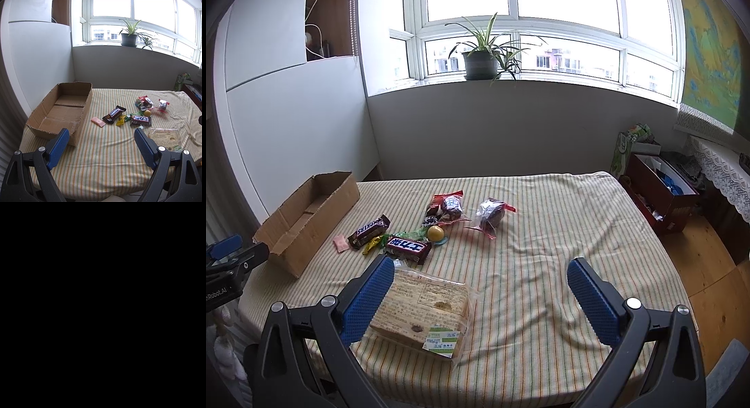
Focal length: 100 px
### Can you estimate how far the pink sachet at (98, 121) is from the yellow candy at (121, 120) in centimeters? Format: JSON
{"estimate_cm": 7.3}

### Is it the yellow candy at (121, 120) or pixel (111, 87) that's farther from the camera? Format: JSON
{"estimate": "pixel (111, 87)"}

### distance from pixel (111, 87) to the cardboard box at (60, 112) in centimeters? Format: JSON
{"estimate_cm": 65.9}

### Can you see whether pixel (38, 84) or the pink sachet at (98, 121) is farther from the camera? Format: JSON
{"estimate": "pixel (38, 84)"}

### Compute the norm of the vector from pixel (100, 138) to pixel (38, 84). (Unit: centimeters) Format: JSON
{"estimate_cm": 34.8}

